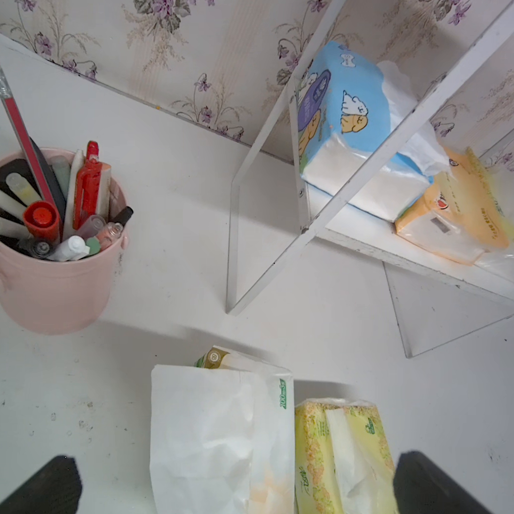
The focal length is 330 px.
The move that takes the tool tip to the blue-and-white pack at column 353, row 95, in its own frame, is 8.9 centimeters to the right, 9.1 centimeters up and 23.2 centimeters forward.
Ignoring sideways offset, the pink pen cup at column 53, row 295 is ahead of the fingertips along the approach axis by 14.5 centimeters.
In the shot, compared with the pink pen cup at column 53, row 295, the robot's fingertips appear lower.
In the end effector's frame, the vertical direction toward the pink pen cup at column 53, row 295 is down.
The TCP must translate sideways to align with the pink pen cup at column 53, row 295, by 13.3 centimeters to the left.
